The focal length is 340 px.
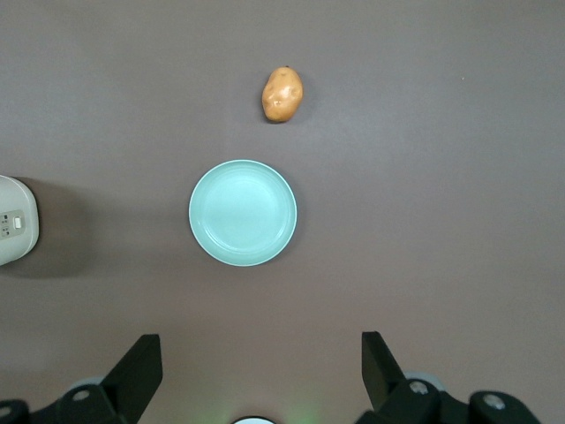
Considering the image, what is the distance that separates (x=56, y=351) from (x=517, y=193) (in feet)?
3.155

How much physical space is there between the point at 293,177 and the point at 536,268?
0.522m

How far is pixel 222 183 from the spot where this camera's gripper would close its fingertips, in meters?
0.496

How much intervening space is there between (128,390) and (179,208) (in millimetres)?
555

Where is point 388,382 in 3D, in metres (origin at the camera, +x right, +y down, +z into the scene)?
(0.031, 0.052, 0.104)

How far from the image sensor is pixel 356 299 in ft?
2.210

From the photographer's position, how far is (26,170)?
2.042ft

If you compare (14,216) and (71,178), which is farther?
(71,178)

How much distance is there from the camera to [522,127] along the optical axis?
635 millimetres

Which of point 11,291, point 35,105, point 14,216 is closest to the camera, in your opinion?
point 14,216

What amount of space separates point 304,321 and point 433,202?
34.4cm

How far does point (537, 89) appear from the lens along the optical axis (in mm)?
626

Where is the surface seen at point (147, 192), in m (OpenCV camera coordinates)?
(-0.259, -0.038, 0.635)

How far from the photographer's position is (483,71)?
0.619 m

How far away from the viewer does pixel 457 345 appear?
0.694 m

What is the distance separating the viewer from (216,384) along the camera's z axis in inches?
27.22

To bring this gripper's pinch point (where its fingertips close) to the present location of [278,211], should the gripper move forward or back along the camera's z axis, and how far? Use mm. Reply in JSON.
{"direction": "forward", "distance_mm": 481}

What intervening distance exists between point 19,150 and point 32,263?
0.703 feet

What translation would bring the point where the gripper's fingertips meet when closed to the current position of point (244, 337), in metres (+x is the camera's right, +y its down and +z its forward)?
(-0.075, 0.198, 0.524)

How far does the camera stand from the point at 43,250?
645 mm

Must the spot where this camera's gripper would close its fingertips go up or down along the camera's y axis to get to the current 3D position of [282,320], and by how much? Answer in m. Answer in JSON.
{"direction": "down", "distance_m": 0.161}

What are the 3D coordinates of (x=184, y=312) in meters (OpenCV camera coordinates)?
(-0.202, 0.197, 0.669)

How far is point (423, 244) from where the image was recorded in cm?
66.2

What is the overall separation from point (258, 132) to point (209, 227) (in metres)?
0.197

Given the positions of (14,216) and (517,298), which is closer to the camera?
(14,216)

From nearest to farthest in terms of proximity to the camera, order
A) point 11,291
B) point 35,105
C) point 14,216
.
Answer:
point 14,216 < point 35,105 < point 11,291
